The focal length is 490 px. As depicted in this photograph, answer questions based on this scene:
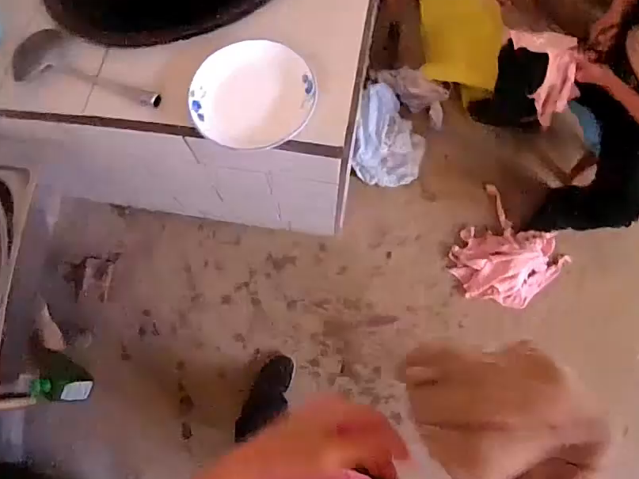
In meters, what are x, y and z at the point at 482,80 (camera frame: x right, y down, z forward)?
(0.518, -0.509, 1.436)

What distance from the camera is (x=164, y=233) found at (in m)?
1.319

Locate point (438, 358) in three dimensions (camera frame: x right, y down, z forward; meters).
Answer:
(0.090, 0.092, 0.358)

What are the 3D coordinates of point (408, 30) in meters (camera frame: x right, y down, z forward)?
(0.281, -0.675, 1.449)

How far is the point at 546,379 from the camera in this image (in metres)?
0.297

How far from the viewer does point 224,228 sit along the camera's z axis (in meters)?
1.336

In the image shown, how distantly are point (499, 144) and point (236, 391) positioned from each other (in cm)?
105.1

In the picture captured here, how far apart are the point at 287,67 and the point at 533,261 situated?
0.906 m

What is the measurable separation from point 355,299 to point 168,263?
1.738 feet

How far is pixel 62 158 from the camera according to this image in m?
1.240

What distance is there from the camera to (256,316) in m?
1.299

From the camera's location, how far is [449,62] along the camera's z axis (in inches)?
57.12

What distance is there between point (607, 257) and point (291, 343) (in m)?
1.002

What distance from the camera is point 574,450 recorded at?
0.970 feet

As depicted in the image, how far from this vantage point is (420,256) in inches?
51.57

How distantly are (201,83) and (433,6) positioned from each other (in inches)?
42.55

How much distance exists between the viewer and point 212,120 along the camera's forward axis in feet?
2.294
